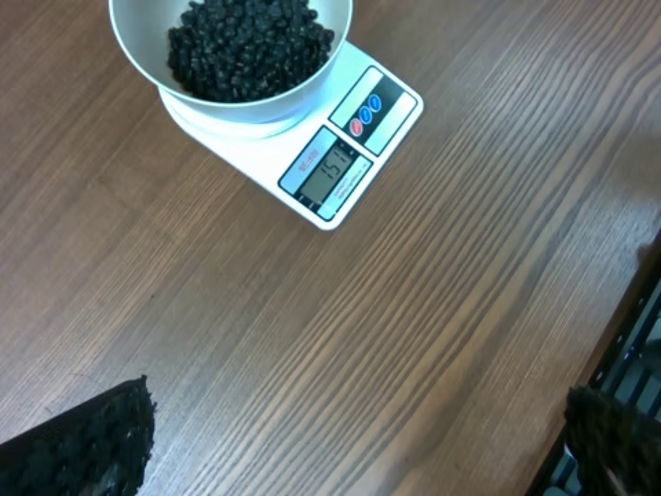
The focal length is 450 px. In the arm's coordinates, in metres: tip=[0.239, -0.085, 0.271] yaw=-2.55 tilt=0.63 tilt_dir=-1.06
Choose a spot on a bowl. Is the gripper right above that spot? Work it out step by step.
Bowl: at (135, 26)
Spot straight below the gripper: (347, 345)
Gap right in the picture ≈ -0.159 m
Gap up in the picture ≈ 0.228 m
Picture right, in the arm's axes = (cos(yaw), sin(yaw)) = (cos(-2.55), sin(-2.55)) = (-0.830, -0.558)
Picture up, in the arm's axes = (-sin(yaw), cos(yaw)) = (0.558, -0.830)
Move = gap right × picture right + gap up × picture up = -0.159 × (-0.830, -0.558) + 0.228 × (0.558, -0.830) = (0.259, -0.101) m
Target = tip + move = (0.239, -0.085) + (0.259, -0.101) = (0.498, -0.186) m
Distance to move = √(0.259² + (-0.101)²) = 0.278 m
Lined up (within 0.02 m)? 0.278 ≥ 0.02, so no
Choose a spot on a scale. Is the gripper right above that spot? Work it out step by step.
Scale: at (316, 156)
Spot straight below the gripper: (347, 345)
Gap right in the picture ≈ -0.030 m
Gap up in the picture ≈ 0.158 m
Picture right, in the arm's axes = (cos(yaw), sin(yaw)) = (cos(-2.55), sin(-2.55)) = (-0.830, -0.558)
Picture up, in the arm's axes = (-sin(yaw), cos(yaw)) = (0.558, -0.830)
Move = gap right × picture right + gap up × picture up = -0.030 × (-0.830, -0.558) + 0.158 × (0.558, -0.830) = (0.113, -0.114) m
Target = tip + move = (0.239, -0.085) + (0.113, -0.114) = (0.352, -0.199) m
Distance to move = √(0.113² + (-0.114)²) = 0.161 m
Lined up (within 0.02 m)? 0.161 ≥ 0.02, so no
